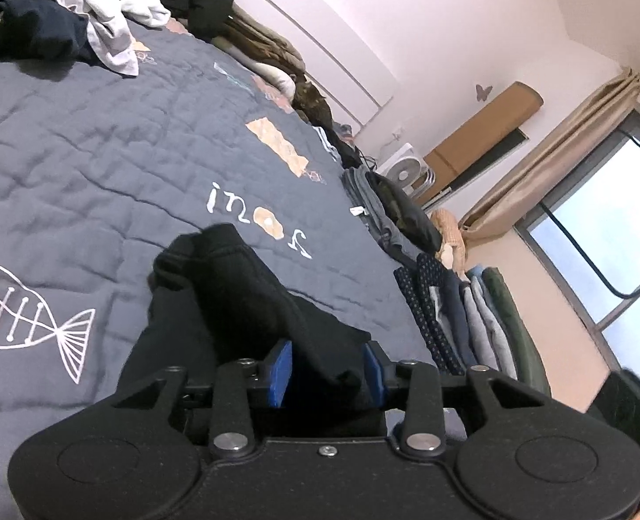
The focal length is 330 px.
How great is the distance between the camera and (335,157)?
117.9 centimetres

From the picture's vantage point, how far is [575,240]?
1.515m

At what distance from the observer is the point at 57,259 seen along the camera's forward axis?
0.591ft

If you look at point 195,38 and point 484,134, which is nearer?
point 195,38

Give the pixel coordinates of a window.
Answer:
(619, 241)

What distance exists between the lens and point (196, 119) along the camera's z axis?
0.510 m

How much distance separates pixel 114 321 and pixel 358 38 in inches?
71.20

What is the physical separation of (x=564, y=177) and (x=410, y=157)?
3.393 feet

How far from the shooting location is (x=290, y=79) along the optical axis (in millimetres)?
1313

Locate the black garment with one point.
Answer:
(249, 312)

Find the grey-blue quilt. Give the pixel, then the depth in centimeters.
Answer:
(78, 162), 24.1 centimeters

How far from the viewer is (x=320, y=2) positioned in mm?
1278

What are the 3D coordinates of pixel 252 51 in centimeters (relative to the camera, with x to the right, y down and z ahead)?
(-27.8, -84.9, 112.7)

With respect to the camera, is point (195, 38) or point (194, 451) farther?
point (195, 38)

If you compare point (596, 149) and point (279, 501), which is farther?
point (596, 149)

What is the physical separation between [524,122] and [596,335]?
1431 mm

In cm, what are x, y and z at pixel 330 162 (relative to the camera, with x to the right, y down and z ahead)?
(3.3, -33.1, 108.9)

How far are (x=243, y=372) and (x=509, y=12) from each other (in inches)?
98.04

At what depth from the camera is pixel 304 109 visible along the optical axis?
4.544ft

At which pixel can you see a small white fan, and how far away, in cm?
(405, 171), 189.2 cm

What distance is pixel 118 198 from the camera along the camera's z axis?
0.267 meters

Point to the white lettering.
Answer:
(241, 217)
